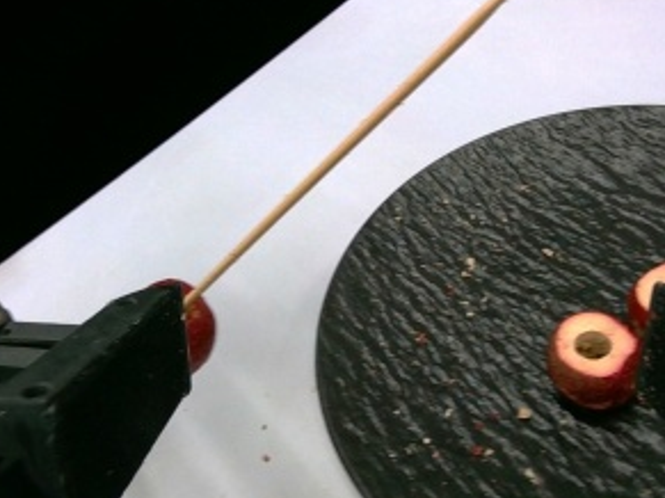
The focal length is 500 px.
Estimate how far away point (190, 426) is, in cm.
23.5
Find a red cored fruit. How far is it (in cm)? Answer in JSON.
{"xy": [590, 355], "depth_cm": 15.6}
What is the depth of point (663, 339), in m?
0.081
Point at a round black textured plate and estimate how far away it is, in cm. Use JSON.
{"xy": [515, 241], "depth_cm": 21.8}
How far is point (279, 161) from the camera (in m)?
0.365
